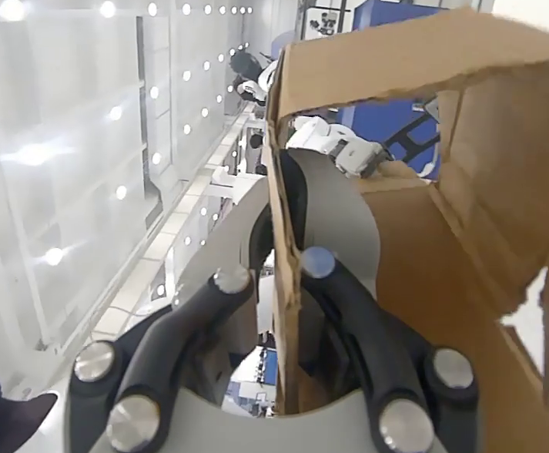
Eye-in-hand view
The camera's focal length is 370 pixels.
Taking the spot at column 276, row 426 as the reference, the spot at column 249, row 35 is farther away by 6.523 m.
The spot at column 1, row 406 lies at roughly 0.456 m from the camera.
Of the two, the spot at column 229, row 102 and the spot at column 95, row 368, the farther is the spot at column 229, row 102.
